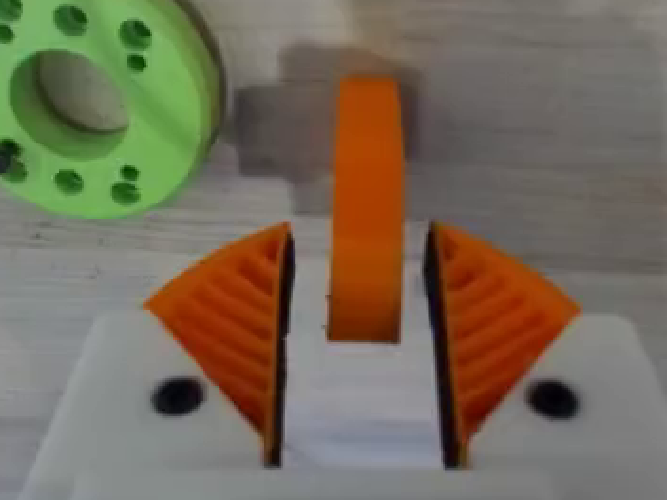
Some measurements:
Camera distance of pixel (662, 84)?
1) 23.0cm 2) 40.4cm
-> 1
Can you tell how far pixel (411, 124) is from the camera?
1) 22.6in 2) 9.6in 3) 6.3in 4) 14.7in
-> 2
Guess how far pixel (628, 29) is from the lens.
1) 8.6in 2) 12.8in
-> 1
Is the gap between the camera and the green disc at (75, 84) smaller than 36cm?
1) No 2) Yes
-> 2
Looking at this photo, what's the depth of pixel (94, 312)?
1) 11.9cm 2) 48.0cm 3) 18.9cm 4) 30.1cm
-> 4
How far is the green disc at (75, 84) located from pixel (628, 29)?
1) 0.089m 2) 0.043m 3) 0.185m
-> 3
